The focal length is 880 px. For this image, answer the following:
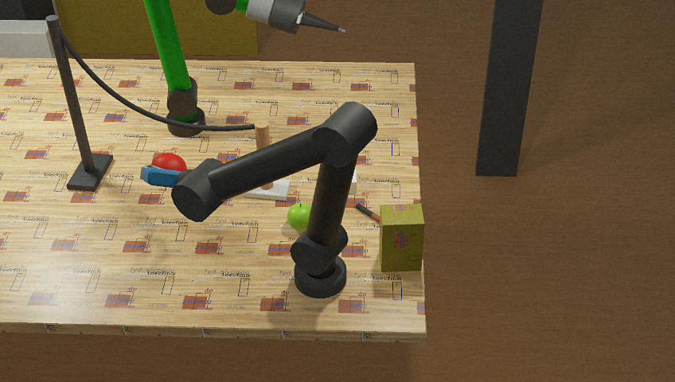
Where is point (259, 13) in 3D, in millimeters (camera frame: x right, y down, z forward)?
(-175, -400, 1988)

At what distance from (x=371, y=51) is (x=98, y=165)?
7.470 ft

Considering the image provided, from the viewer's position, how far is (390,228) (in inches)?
66.46

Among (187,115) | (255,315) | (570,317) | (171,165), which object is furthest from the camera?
(570,317)

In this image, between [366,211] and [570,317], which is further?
[570,317]

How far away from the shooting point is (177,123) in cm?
187.2

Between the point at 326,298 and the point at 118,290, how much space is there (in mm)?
413

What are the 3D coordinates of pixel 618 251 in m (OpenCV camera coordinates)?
(0.982, 0.212, 3.068)

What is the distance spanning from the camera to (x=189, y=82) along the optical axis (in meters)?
2.056

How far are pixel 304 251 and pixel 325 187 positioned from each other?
0.568ft

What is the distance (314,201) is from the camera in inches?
62.36

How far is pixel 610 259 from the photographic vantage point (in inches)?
119.76

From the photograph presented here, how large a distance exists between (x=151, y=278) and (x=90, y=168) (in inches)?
14.70

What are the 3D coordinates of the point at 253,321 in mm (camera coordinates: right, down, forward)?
(-160, 247, 1671)

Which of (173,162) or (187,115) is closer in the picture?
(173,162)

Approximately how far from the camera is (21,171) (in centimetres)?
202.4

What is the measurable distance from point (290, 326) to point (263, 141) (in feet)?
1.361

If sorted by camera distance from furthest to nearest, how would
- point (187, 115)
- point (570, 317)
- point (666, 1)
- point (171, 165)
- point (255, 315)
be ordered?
1. point (666, 1)
2. point (570, 317)
3. point (187, 115)
4. point (171, 165)
5. point (255, 315)

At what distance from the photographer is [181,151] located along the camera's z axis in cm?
207.4

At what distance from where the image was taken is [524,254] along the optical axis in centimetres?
306.5

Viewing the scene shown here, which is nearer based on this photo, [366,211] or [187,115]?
[366,211]

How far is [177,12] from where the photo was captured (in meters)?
3.941

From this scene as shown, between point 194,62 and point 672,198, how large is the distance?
1.906m
